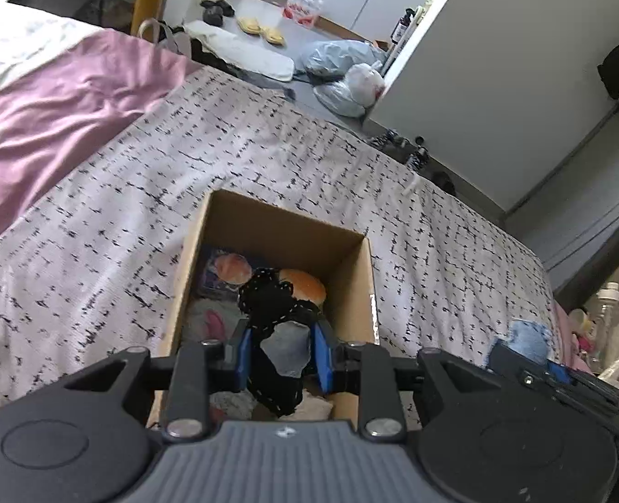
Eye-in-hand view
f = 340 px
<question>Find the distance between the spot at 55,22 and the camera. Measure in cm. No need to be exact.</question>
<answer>46 cm</answer>
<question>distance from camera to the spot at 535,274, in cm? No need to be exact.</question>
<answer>62 cm</answer>
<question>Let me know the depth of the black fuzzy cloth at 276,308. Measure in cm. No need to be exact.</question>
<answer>14 cm</answer>
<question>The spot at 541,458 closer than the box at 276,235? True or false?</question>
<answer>true</answer>
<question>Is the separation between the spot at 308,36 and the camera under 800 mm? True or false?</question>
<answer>false</answer>
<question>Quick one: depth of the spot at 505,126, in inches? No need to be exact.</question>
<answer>51 in</answer>
